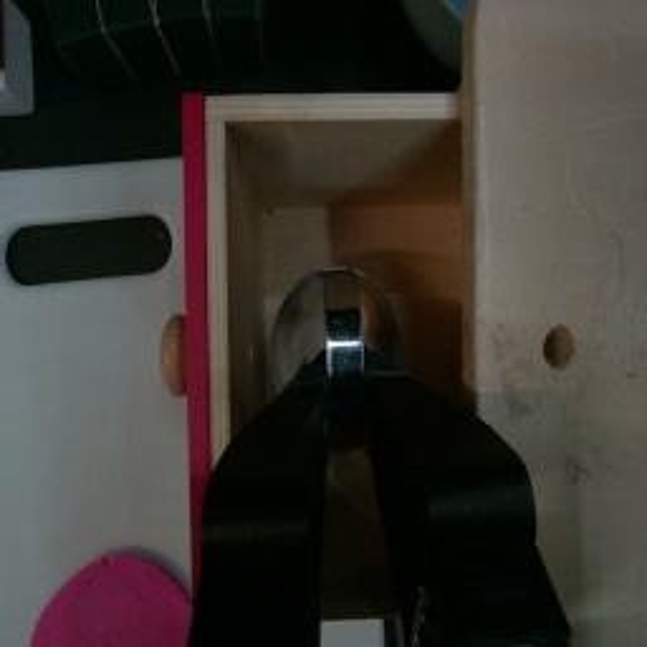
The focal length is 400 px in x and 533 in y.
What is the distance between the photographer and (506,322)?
0.325ft

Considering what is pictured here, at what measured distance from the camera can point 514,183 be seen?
0.100 m

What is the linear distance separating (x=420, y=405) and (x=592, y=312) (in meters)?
0.048

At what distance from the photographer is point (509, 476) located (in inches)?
2.83

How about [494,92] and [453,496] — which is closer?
[453,496]

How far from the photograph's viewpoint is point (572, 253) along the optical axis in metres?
0.100

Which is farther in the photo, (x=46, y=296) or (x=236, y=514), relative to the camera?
(x=46, y=296)

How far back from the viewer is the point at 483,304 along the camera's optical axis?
0.099 m

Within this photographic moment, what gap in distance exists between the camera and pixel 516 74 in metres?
0.102

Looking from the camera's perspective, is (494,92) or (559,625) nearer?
(559,625)

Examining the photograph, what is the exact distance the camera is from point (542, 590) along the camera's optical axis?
6.6cm

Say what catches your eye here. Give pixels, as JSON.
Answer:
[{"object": "open wooden drawer", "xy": [253, 228]}]

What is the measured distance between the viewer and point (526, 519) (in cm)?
7.1

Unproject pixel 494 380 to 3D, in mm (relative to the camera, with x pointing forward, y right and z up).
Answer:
(99, 43, -11)

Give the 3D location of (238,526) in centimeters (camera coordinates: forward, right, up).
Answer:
(7.1, -1.5, -2.7)

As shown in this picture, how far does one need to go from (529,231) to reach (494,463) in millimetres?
50

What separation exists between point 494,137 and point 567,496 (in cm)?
7.1
